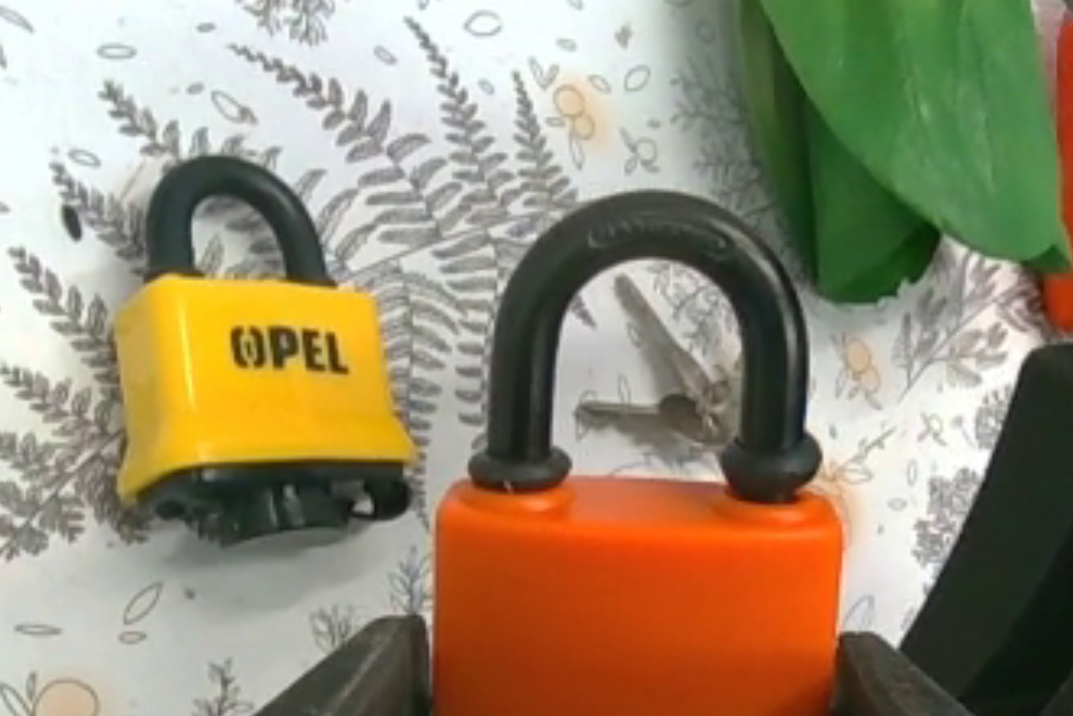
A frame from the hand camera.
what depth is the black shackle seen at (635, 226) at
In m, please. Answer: 0.122 metres
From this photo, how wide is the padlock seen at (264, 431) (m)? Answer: 0.045 metres
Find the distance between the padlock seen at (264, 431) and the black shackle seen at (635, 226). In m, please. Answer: 0.110 metres
